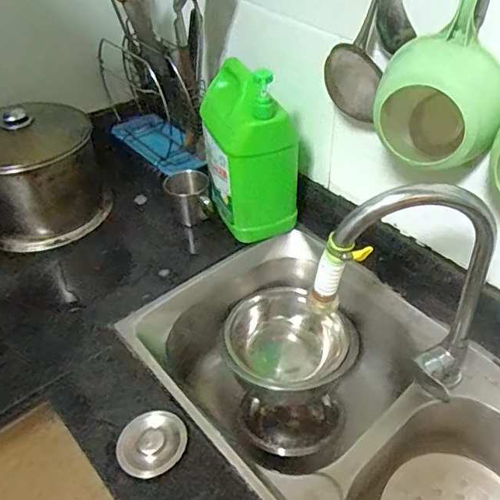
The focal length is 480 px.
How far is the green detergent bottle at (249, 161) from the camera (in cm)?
84.1
